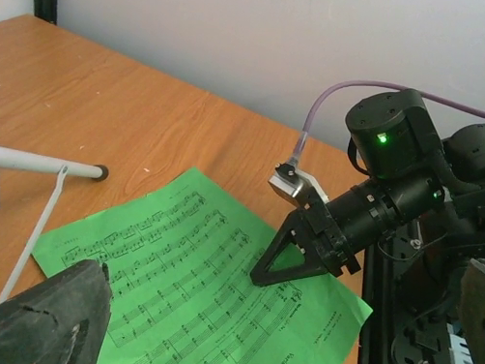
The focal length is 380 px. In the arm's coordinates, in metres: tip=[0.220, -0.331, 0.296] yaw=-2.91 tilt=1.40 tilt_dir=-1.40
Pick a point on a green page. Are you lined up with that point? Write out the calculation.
Green page: pixel (181, 246)
Where the gripper would land if lowered vertically: below the picture
Offset right in the picture ≈ -0.024 m
Offset up in the picture ≈ 0.228 m
Picture right, in the arm's axes = (cos(yaw), sin(yaw)) = (cos(-2.91), sin(-2.91)) = (-0.973, -0.230)
Picture up, in the arm's axes = (-sin(yaw), cos(yaw)) = (0.230, -0.973)
Move = offset right × picture right + offset up × picture up = -0.024 × (-0.973, -0.230) + 0.228 × (0.230, -0.973) = (0.076, -0.216) m
Goal = tip + move = (0.220, -0.331) + (0.076, -0.216) = (0.296, -0.547) m
Length of the move = √(0.076² + (-0.216)²) = 0.229 m
Lined up (within 0.02 m)? 0.229 ≥ 0.02, so no
